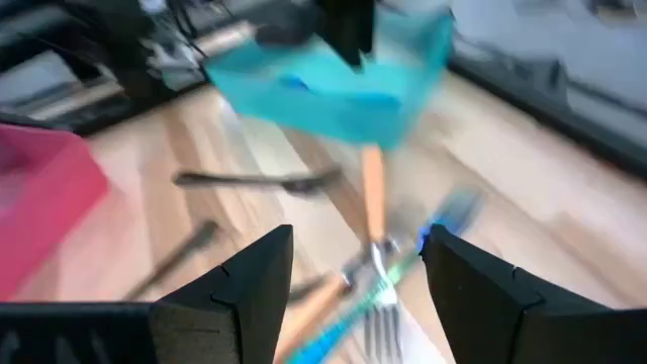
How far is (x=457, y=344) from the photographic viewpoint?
0.082 metres

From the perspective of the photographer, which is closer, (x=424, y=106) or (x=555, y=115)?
(x=555, y=115)

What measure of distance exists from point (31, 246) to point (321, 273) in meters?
0.290

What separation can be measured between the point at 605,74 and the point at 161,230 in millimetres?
2269

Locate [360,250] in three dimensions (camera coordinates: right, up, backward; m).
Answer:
(0.029, -0.055, -0.280)

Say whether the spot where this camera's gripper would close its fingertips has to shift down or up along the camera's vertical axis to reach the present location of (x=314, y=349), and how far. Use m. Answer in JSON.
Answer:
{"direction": "down", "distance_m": 0.098}

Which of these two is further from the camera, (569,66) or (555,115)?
(569,66)

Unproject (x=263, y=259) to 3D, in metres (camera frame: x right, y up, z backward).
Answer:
(-0.015, -0.018, -0.079)

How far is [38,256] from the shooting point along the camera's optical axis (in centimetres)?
32.6

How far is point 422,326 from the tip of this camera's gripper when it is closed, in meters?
0.158

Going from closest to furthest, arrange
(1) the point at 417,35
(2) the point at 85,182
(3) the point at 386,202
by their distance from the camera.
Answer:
(3) the point at 386,202 → (2) the point at 85,182 → (1) the point at 417,35

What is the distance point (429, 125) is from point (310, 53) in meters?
0.260

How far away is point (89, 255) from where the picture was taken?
0.335m

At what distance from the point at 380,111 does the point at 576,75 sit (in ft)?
6.713

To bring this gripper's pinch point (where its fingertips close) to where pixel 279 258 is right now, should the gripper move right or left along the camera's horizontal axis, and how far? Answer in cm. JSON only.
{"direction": "left", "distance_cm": 2.3}

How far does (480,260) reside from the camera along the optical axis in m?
0.076

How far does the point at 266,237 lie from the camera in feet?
0.312

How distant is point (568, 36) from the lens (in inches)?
80.33

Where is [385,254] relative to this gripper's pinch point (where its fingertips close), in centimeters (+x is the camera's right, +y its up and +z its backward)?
(3.9, -3.9, -16.4)

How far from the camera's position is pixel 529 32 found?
7.102ft

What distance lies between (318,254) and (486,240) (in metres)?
0.139

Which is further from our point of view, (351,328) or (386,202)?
(386,202)

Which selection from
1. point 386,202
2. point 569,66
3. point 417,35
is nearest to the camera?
point 386,202

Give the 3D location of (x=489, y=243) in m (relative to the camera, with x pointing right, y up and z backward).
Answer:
(0.132, -0.047, -0.263)

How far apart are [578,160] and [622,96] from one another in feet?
6.034

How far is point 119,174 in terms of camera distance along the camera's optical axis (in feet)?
1.374

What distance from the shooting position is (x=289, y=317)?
25.3 cm
